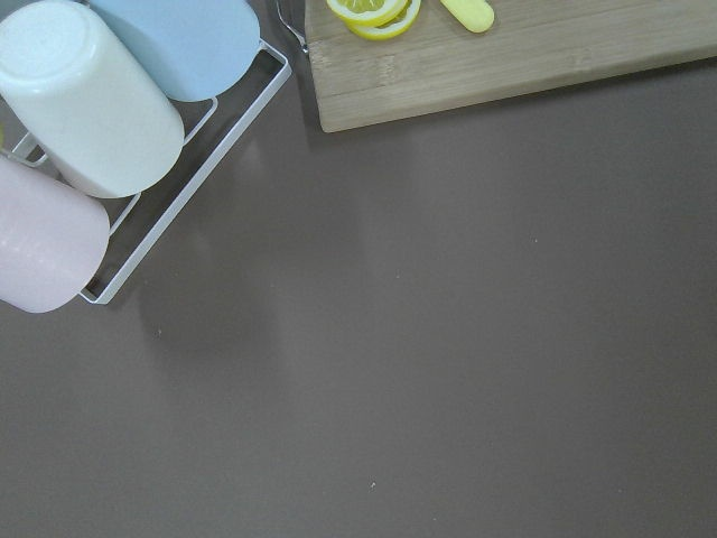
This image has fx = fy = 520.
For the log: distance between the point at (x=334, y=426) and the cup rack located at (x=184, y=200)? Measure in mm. 199 mm
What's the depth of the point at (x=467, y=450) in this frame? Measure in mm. 352 mm
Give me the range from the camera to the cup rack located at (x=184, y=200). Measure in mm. 389 mm
